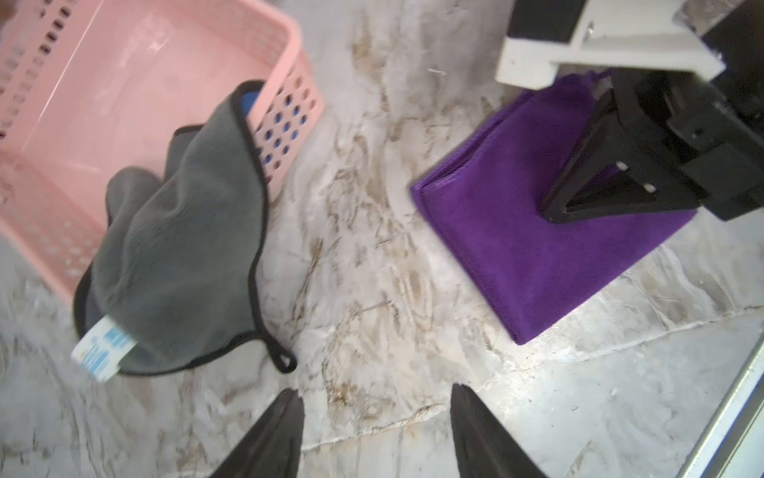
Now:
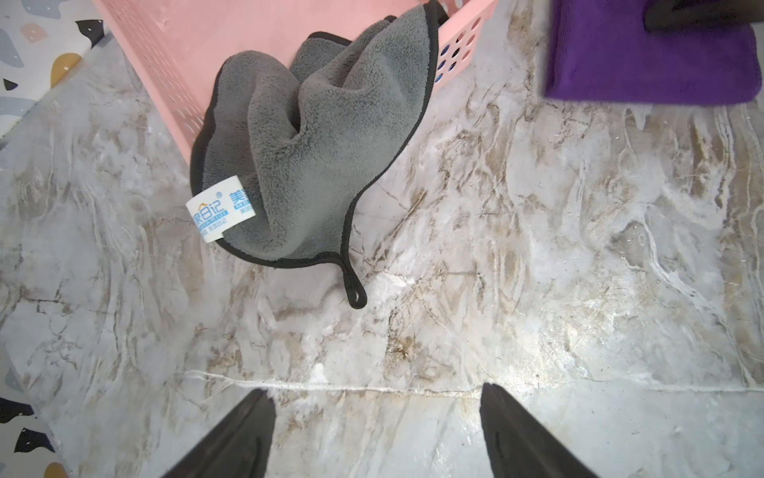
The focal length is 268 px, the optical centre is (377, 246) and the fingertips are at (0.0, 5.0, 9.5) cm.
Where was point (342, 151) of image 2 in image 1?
[177, 271]
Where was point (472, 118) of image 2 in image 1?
[344, 155]
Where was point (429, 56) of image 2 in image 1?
[245, 144]
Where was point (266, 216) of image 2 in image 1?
[144, 342]
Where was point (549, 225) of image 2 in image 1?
[440, 234]
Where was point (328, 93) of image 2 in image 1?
[144, 225]
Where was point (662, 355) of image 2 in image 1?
[579, 325]
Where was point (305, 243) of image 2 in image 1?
[215, 335]
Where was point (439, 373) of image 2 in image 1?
[380, 409]
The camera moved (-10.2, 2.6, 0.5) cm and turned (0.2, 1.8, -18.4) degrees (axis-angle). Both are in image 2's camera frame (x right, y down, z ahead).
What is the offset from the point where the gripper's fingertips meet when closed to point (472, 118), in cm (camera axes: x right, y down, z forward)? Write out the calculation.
Match in image 1: (344, 155)
Lens distortion: small
Without the rotation = (344, 155) rotated by (-0.2, -1.8, 18.4) degrees = (366, 149)
Parallax in x = 366 - 472 = -106 px
Pixels from centre = 366 - 377 = -11 px
Depth = (focal length × move right - pixels from centre × move ahead) / parallax = (268 × (-10.2) - (-11) × 0.5) / (-106) = (-2733.6 - (-5.5)) / (-106) = -2728.1 / (-106) = 25.7 cm
Right of the camera ≈ 9.2 cm
Down from the camera ≈ -11.5 cm
From the fingertips = (right, down, depth) - fingertips = (9.2, -11.5, 25.7) - (0.0, 5.0, 9.5) = (9.2, -16.5, 16.2) cm
Between the fingers? no
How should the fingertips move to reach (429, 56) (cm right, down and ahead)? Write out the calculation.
Match in image 1: (245, 144)
Lens distortion: small
Without the rotation = (245, 144) rotated by (-0.2, -1.8, 18.4) degrees = (274, 105)
Parallax in x = 274 - 429 = -155 px
Pixels from centre = 274 - 377 = -103 px
Depth = (focal length × move right - pixels from centre × move ahead) / parallax = (268 × (-10.2) - (-103) × 0.5) / (-155) = (-2733.6 - (-51.5)) / (-155) = -2682.1 / (-155) = 17.3 cm
Right of the camera ≈ 3.4 cm
Down from the camera ≈ -11.5 cm
From the fingertips = (right, down, depth) - fingertips = (3.4, -11.5, 17.3) - (0.0, 5.0, 9.5) = (3.4, -16.5, 7.8) cm
Between the fingers? no
